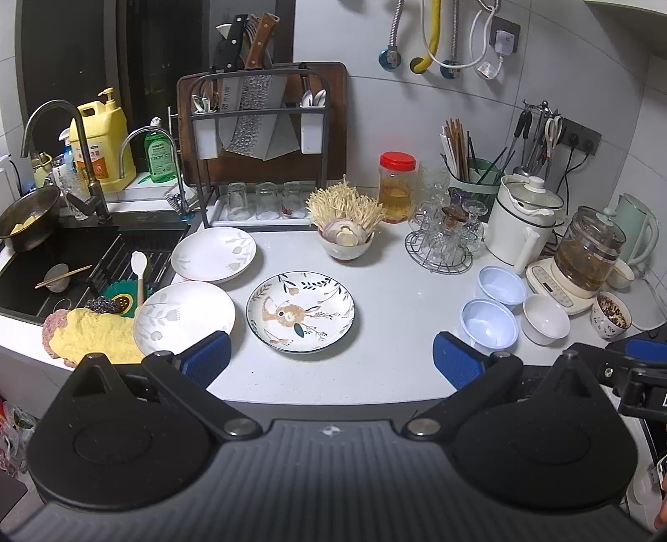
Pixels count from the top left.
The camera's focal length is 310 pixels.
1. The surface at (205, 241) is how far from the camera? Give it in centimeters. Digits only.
66.2
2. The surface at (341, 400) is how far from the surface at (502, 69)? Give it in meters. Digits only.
0.870
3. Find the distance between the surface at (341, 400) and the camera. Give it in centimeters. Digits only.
42.1
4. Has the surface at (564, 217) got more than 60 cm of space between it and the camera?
Yes
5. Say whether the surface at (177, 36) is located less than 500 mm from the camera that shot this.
No
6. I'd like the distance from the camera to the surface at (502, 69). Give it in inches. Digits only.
24.8
